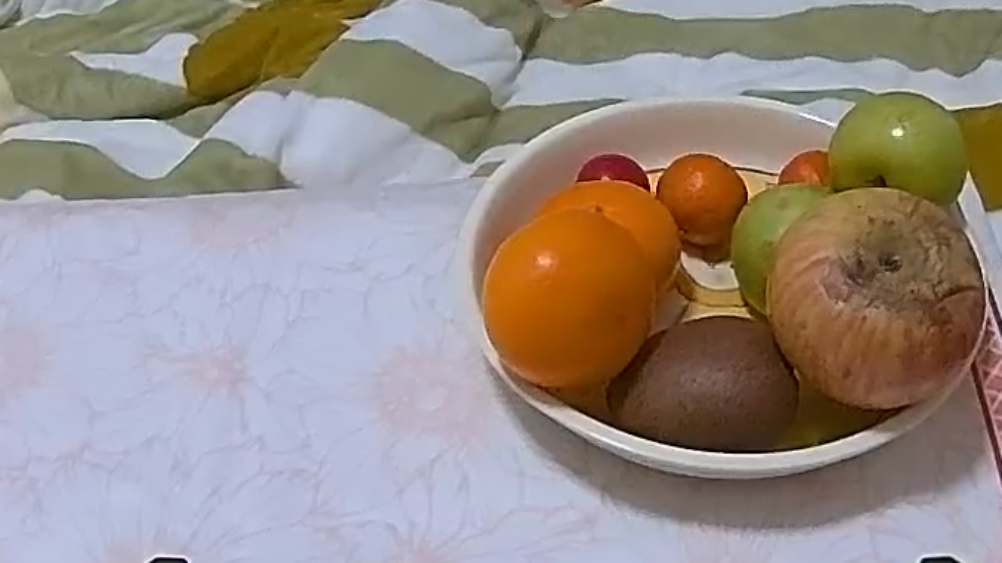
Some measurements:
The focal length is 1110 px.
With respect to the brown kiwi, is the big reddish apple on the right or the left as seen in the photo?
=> Right.
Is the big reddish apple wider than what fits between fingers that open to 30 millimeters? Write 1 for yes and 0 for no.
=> 1
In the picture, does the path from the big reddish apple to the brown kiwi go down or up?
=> Down.
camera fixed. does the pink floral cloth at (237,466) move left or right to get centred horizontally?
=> Right.
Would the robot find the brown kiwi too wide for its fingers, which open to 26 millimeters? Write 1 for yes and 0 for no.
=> 1
